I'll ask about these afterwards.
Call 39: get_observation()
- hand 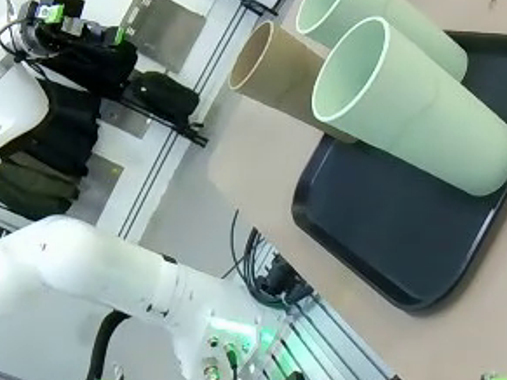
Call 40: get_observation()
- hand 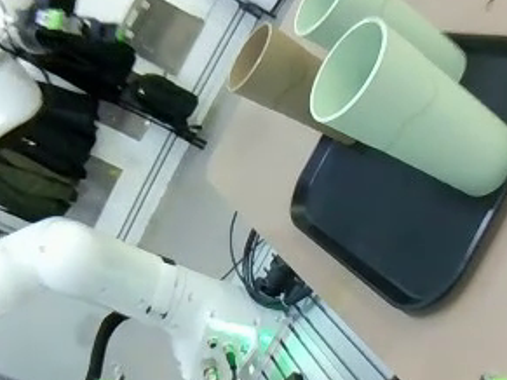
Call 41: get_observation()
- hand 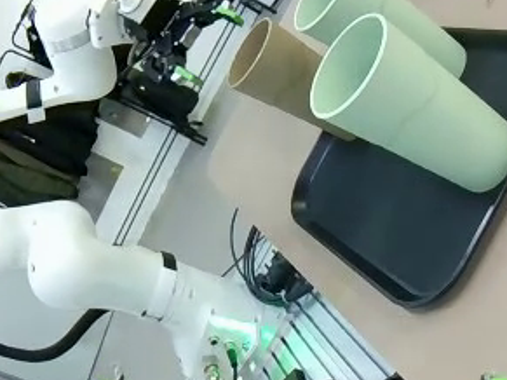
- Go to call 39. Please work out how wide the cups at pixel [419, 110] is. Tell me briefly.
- Something like 7.6 centimetres.
